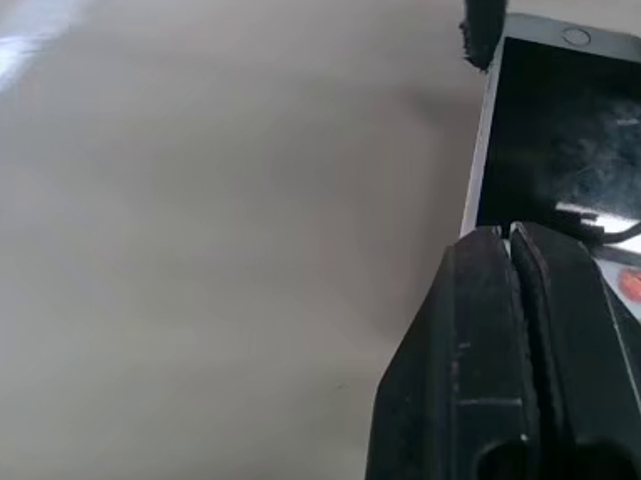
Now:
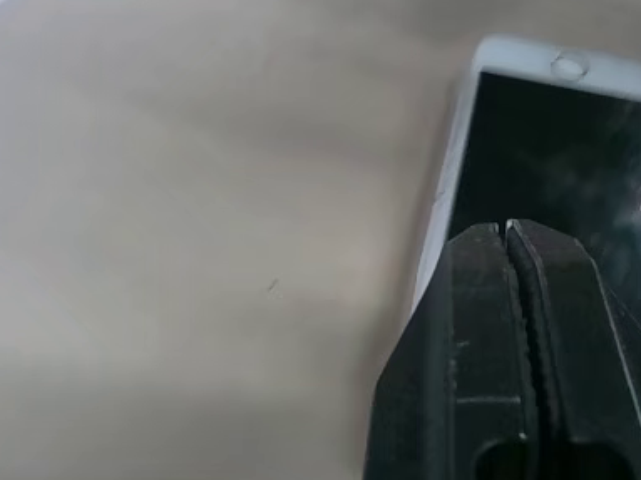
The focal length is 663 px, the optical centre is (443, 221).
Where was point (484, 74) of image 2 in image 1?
moved
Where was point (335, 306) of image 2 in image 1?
hidden
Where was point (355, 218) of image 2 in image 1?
[382, 322]
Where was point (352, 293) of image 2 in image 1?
hidden
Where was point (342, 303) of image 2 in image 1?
hidden
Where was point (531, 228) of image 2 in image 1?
on the gripper
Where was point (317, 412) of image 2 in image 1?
out of view
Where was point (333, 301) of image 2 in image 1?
hidden
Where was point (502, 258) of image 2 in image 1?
on the gripper
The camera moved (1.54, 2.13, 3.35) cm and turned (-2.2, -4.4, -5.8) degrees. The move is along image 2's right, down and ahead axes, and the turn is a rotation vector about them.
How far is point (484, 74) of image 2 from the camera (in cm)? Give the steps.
Match in image 1: it moved, so can't triangulate
Estimated depth ≈ 18.8 cm
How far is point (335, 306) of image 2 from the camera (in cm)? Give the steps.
Match in image 1: hidden, so can't triangulate
Estimated depth ≈ 14.0 cm
